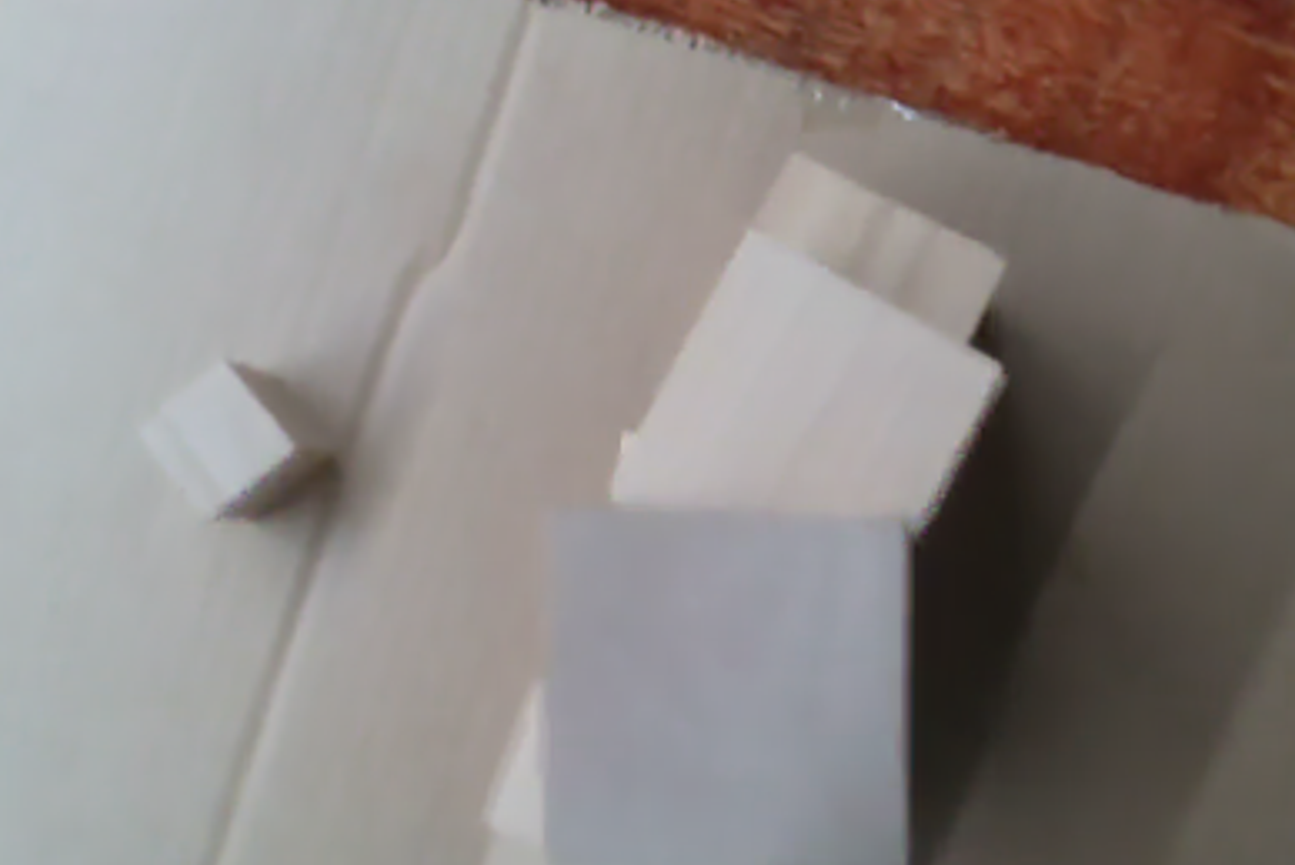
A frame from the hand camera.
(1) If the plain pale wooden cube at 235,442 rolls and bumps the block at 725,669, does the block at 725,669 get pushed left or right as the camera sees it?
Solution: Right
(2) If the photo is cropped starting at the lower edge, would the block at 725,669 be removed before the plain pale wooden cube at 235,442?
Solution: Yes
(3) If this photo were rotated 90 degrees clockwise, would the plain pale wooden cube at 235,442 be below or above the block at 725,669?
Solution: Above
